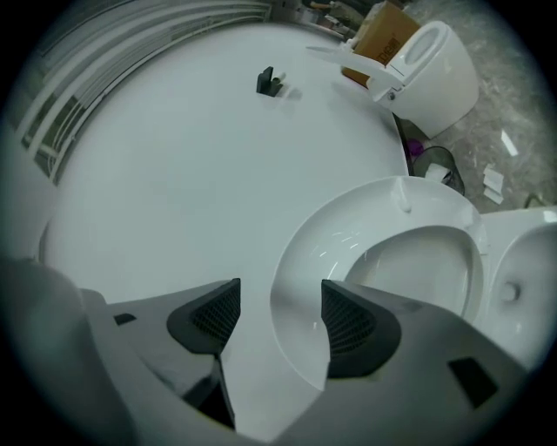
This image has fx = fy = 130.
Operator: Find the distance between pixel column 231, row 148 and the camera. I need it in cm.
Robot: 45.5 cm
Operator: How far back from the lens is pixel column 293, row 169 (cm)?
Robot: 48.3 cm
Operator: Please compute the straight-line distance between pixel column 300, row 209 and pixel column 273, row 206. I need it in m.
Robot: 0.096 m
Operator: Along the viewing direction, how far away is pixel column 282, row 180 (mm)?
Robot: 466 mm
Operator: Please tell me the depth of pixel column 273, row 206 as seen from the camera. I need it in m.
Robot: 0.444 m
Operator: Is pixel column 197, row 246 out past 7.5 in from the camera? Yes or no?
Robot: Yes
